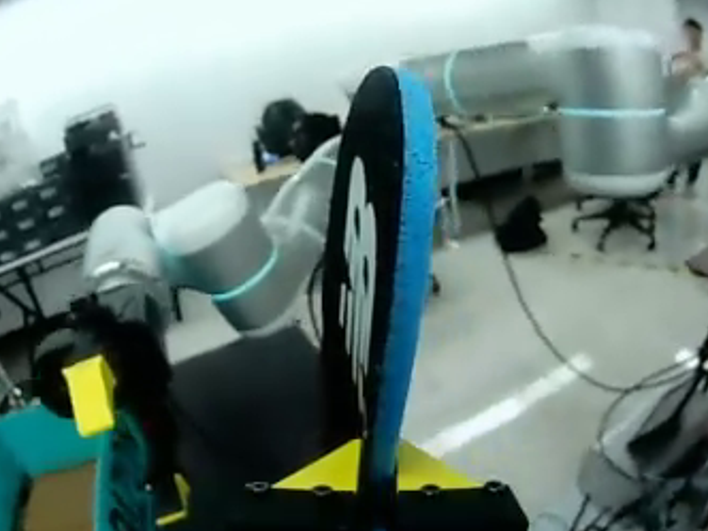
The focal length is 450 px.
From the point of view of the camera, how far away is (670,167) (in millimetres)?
400

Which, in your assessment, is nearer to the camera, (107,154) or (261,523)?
(261,523)

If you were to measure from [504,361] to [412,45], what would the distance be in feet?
8.522

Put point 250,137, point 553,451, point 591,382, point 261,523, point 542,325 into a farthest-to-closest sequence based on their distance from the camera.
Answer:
point 250,137 > point 542,325 > point 591,382 > point 553,451 > point 261,523

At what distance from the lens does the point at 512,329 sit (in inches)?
82.86

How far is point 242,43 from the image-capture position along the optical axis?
281.1 centimetres

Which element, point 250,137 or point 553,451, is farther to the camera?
point 250,137

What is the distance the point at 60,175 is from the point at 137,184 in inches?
20.07

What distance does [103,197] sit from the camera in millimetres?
2379

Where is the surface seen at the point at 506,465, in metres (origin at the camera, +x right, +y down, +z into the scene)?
(0.517, 0.691, 1.378)

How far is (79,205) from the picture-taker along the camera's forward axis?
2350mm

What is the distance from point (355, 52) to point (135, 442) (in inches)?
123.87

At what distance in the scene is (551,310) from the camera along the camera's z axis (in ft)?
7.156

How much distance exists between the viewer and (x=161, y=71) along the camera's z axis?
104.41 inches

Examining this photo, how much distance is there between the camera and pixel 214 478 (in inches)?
25.06

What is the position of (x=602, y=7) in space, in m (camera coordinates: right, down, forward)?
(2.676, -2.874, 3.810)

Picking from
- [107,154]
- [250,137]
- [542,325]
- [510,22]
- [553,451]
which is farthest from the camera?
[510,22]

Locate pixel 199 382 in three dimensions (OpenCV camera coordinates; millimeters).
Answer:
(-324, 242, 878)

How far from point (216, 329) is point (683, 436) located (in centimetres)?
245.7

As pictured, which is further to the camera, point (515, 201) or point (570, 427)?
point (515, 201)

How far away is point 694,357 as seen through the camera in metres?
1.581

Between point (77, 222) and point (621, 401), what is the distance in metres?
2.988

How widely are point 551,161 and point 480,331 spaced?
9.178ft
